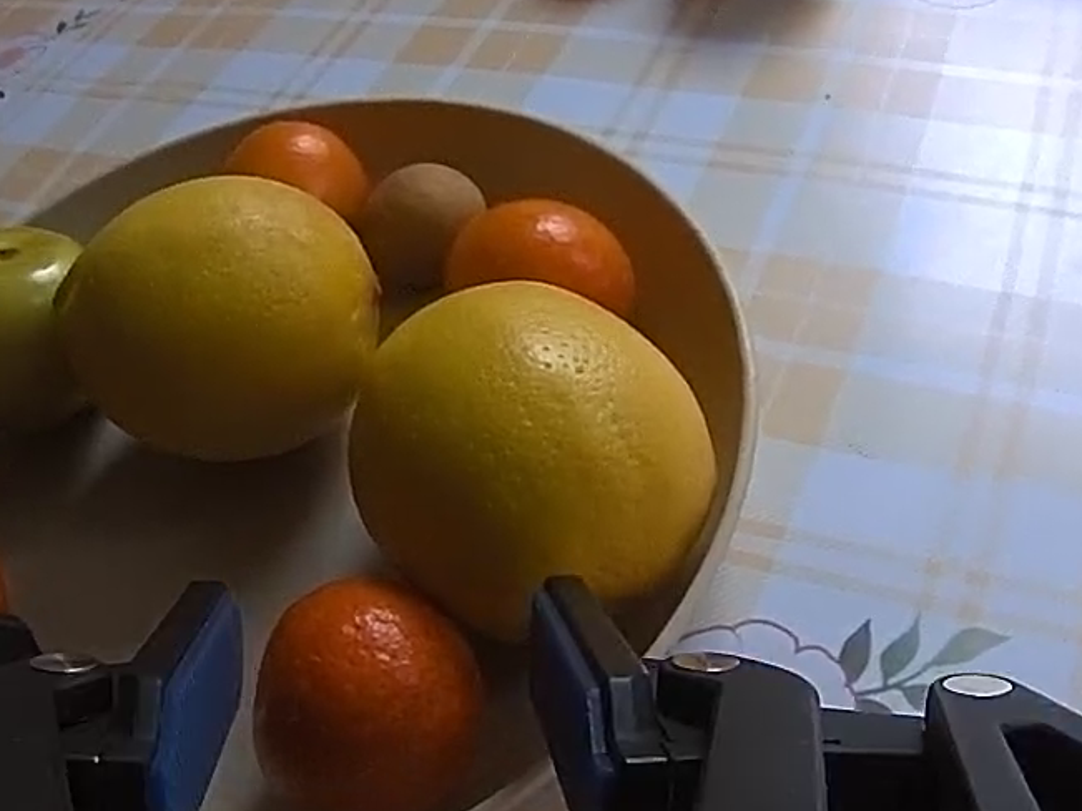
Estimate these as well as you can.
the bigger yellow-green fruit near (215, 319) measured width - 6 centimeters
